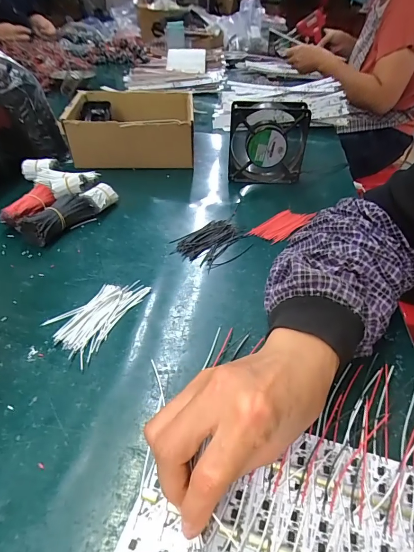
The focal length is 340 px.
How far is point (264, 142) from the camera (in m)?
0.534
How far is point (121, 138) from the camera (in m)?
0.612
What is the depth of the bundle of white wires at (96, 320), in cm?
35.3
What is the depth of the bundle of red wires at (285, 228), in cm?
48.4
